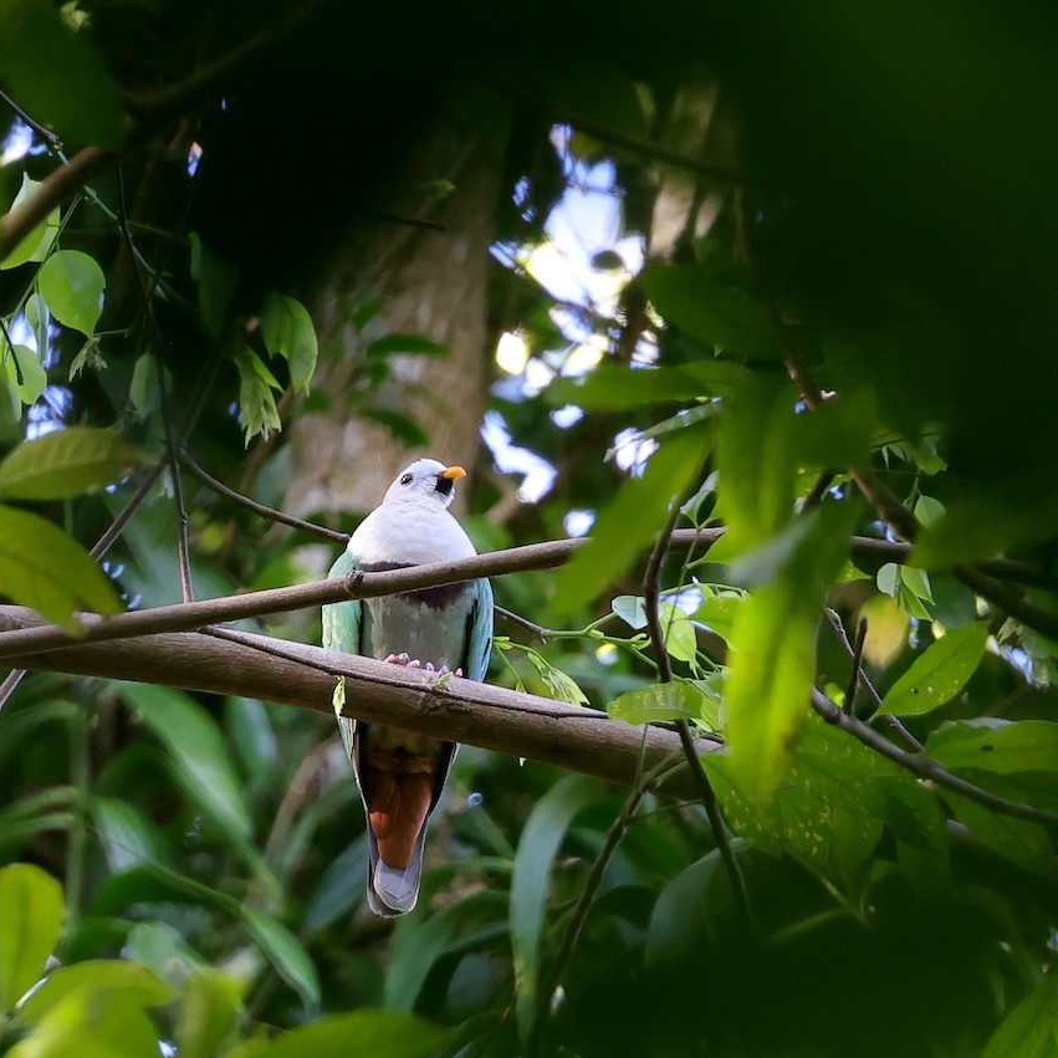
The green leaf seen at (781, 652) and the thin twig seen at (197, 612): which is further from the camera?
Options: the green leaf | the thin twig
the thin twig
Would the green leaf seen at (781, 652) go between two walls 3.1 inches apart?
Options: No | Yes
Yes
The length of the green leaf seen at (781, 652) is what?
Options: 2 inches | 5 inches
5 inches
